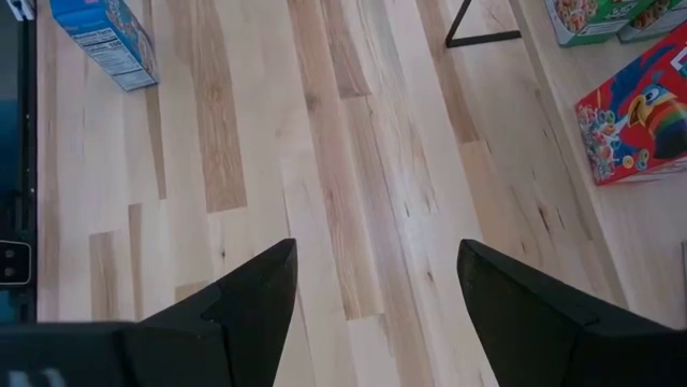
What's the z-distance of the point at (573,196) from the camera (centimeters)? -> 42.7 centimeters.
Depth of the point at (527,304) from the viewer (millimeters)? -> 71 millimeters.
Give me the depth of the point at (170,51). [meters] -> 0.449 meters.
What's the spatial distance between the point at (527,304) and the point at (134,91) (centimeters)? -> 49.8 centimeters.
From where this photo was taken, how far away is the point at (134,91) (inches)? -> 17.0 inches.
